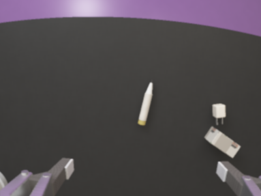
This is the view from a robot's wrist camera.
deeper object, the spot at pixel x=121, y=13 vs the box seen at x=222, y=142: the spot at pixel x=121, y=13
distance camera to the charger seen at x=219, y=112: 40 cm
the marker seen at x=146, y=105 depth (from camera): 41 cm
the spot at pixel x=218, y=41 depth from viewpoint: 41 cm
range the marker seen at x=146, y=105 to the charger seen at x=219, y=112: 15 cm
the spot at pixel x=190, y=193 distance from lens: 45 cm
